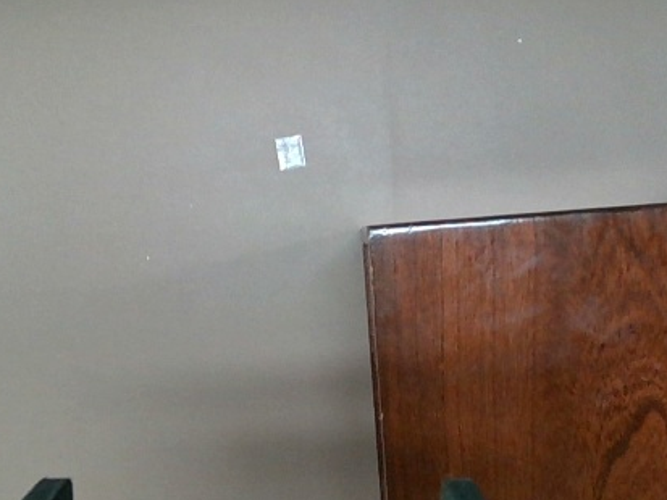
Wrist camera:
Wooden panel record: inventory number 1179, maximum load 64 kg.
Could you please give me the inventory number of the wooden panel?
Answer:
It is 1179.
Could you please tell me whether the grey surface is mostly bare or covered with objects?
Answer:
The grey surface is mostly bare.
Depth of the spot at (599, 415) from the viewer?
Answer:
Roughly 371 millimeters.
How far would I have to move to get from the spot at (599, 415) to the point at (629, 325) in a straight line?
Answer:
Roughly 55 millimeters.
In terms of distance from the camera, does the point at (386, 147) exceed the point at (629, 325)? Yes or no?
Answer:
Yes.
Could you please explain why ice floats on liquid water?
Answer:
Ice floats because it is less dense than liquid water.
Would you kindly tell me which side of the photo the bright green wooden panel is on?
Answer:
The wooden panel is on the right side, but it is reddish-brown rather than bright green.
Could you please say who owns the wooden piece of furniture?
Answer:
I can't tell from the photo.
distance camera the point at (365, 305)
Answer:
Roughly 577 millimeters.
